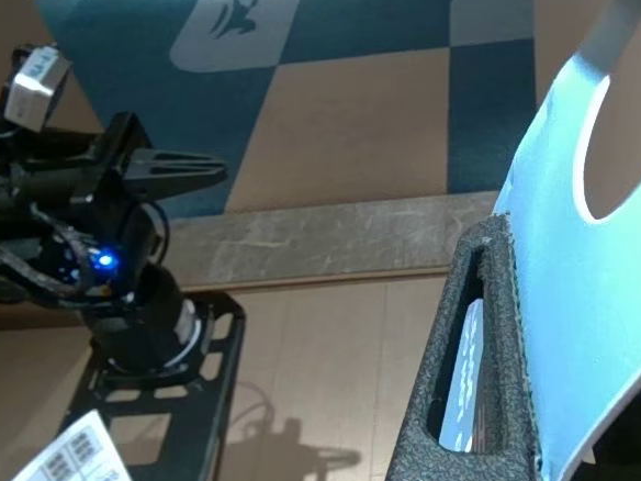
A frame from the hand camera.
Query: Give an estimate of the distance between the spot at pixel 464,189 and the spot at pixel 14,444. Measure in feet. Leave out the unit.
Result: 3.4
Query: Is the spot at pixel 270,455 farther from the camera than the spot at pixel 193,126, or is it the other way around?
Result: spot at pixel 193,126
Query: From the camera, how far is the spot at pixel 81,23 (feet)? Leave out the unit.
Result: 9.8
Query: Along the viewing direction, how far away is the spot at pixel 14,444 (feet)? Leave out the unit.
Result: 4.7
